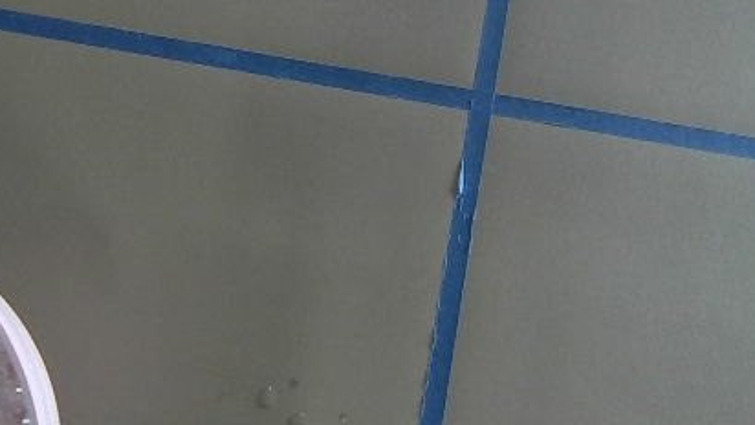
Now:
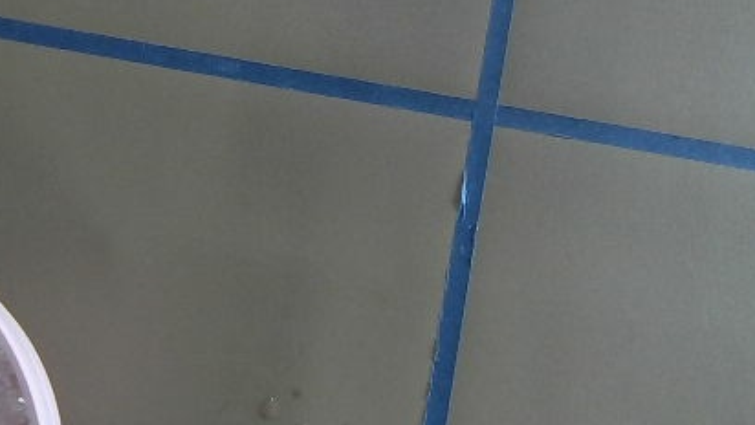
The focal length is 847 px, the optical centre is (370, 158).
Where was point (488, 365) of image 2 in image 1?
[486, 354]
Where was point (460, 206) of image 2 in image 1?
[458, 195]
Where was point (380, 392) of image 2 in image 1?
[378, 382]
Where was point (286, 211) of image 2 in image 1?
[283, 201]
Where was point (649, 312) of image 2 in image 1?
[647, 300]
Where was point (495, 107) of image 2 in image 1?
[492, 96]
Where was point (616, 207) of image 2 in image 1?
[614, 196]
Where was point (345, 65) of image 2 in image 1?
[342, 54]
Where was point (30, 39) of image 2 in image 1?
[26, 29]
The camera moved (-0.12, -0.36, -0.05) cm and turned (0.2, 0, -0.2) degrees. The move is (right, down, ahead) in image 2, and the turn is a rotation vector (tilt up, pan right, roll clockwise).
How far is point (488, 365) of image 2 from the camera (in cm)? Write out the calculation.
Match in image 1: (486, 354)
Lens distortion: small
Corrected for the turn = (486, 354) rotated by (-0.2, 0, 0.2) degrees = (485, 358)
Disparity in y = 358 - 365 = -7 px, too small to triangulate
Depth ~ 38.0 cm
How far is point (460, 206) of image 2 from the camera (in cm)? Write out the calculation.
Match in image 1: (458, 195)
Lens distortion: small
Corrected for the turn = (458, 195) rotated by (-0.2, 0, 0.2) degrees = (458, 198)
Disparity in y = 198 - 206 = -8 px, too small to triangulate
Depth ~ 39.0 cm
